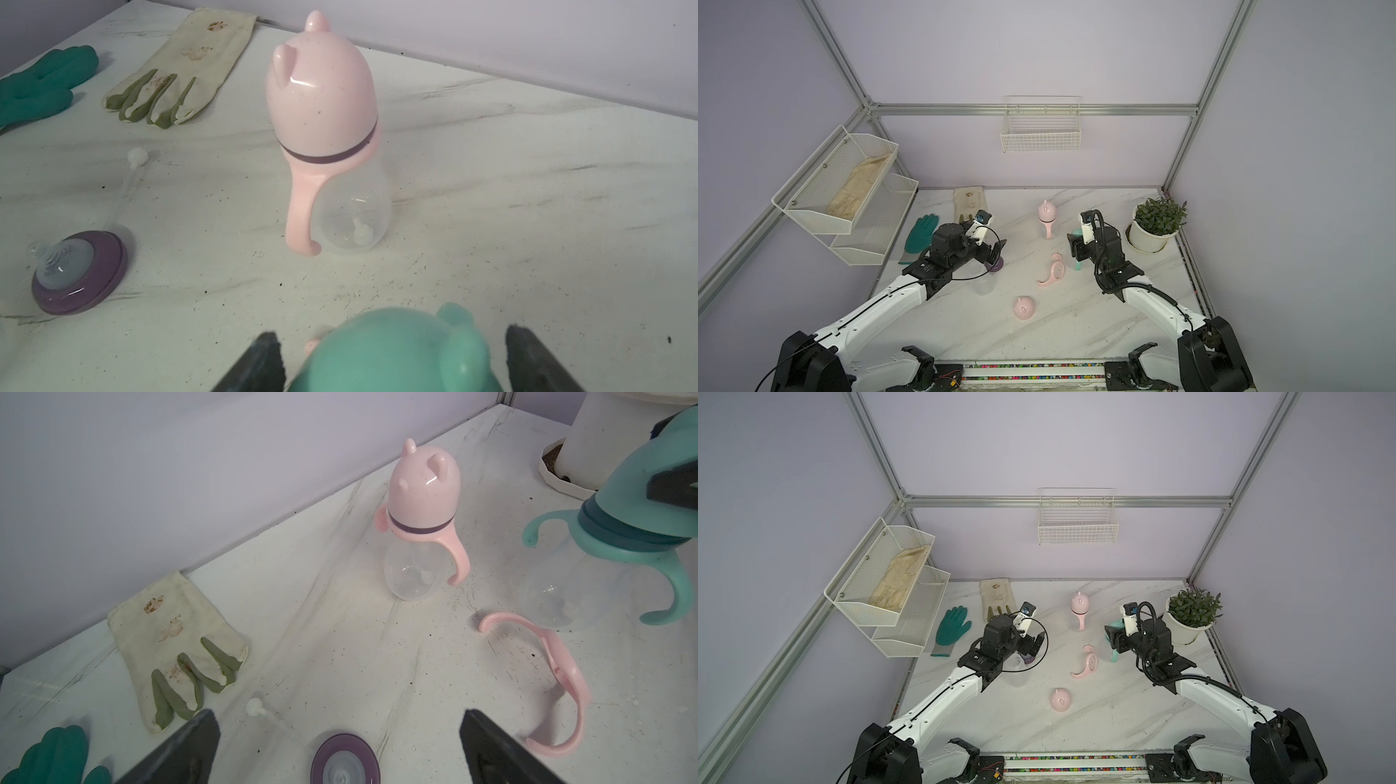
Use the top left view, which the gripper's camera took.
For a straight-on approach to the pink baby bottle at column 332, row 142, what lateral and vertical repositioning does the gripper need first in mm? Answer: 36 mm left and 5 mm up
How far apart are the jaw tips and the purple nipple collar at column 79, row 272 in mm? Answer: About 321 mm
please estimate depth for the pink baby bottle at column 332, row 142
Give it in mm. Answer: About 200 mm
